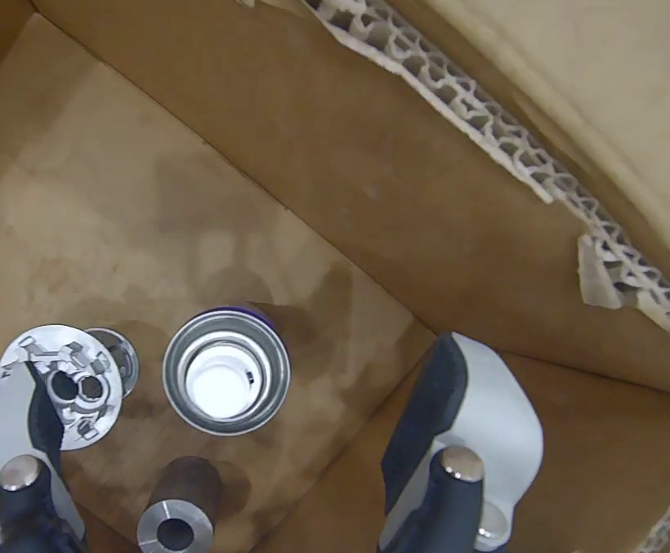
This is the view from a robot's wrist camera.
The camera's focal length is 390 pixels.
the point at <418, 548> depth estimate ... 6.3 cm
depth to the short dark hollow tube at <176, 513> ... 16.7 cm
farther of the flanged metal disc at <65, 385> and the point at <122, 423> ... the point at <122, 423>
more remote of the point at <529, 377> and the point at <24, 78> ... the point at <24, 78>
